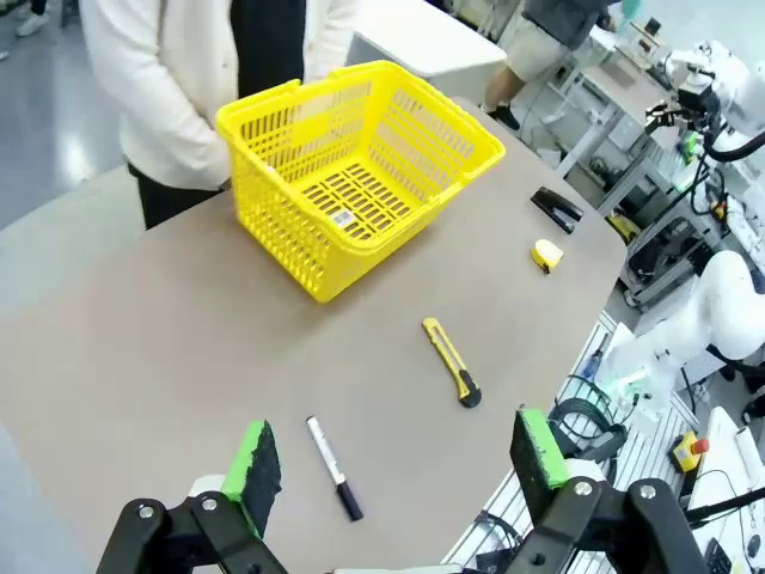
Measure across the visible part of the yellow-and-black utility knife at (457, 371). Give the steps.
Physical span ≈ 14.5 cm
Edge pixels: (430, 317), (475, 406)
Span in pixels = √((475 - 430)² + (406 - 317)²) = 100 px
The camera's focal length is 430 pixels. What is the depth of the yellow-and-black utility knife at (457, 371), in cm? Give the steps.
Distance = focal length · physical span / span in pixels = 430 · 14.5 / 100 = 62.4 cm
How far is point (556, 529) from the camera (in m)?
0.08
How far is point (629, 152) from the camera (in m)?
3.40
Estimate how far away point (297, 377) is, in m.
0.53
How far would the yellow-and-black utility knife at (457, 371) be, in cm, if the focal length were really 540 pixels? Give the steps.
Distance = focal length · physical span / span in pixels = 540 · 14.5 / 100 = 78.3 cm
